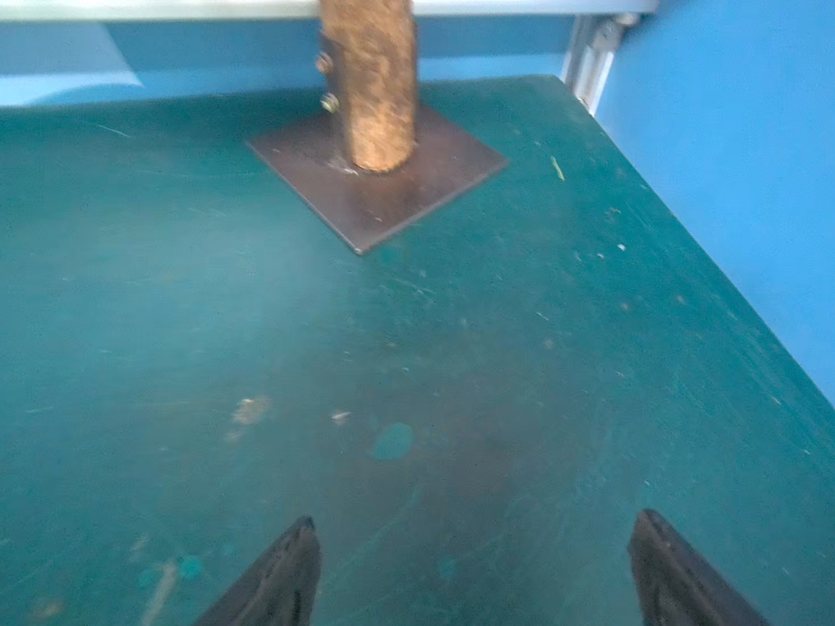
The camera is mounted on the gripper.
TCP to the tree trunk at pixel (375, 89) along tool axis	23.2 centimetres
fingers-to-tree trunk at pixel (375, 89) vertical offset, tool frame	up: 10.3 centimetres
lateral correction for the tree trunk at pixel (375, 89)	left
